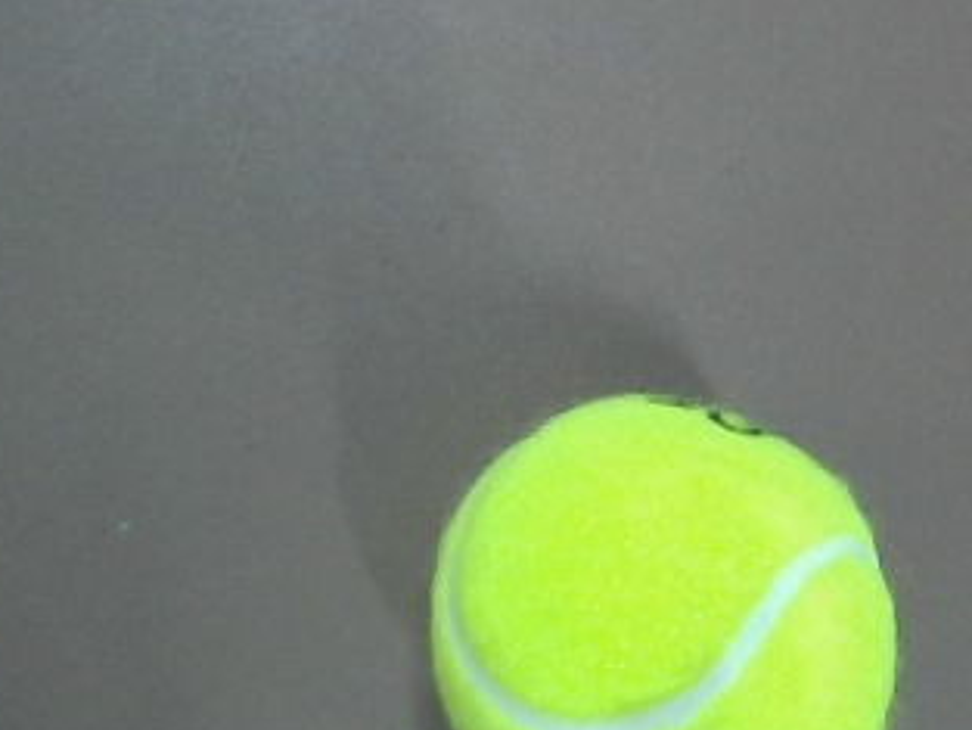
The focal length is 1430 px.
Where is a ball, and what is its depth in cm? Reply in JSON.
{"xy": [659, 613], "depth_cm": 18.9}
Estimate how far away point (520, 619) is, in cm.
19.8
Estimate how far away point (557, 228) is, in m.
0.259
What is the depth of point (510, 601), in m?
0.200
